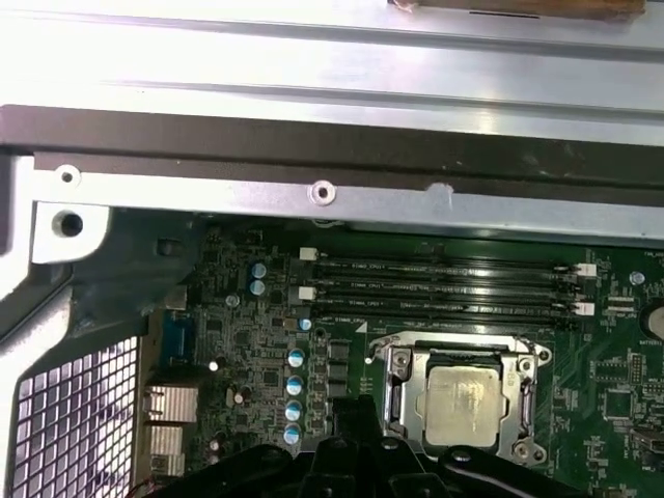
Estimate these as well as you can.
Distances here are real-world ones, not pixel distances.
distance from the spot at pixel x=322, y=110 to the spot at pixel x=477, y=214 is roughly 198 millimetres
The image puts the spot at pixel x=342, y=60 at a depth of 255 millimetres.
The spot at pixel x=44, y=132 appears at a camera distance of 78 millimetres.
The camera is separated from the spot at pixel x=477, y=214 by 81 millimetres.
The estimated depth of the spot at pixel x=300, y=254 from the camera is 211 millimetres.
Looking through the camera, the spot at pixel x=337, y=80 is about 255 millimetres away.
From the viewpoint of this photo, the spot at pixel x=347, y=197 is 80 millimetres away.
